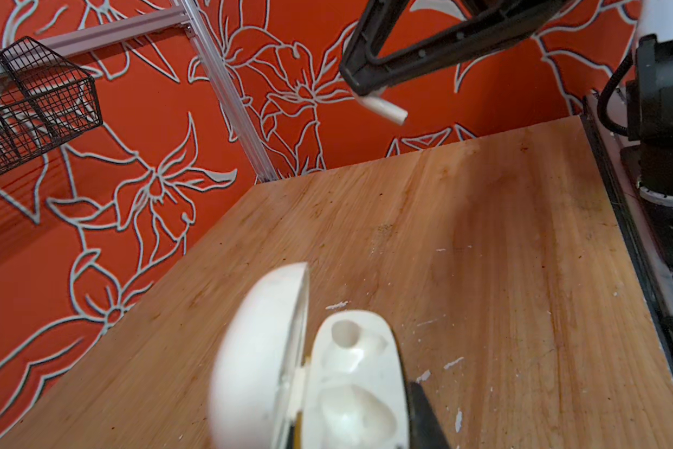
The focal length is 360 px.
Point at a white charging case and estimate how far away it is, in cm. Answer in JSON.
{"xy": [341, 393], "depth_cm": 6.9}
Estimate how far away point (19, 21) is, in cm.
55.5
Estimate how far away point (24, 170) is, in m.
0.54
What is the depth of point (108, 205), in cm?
63.8
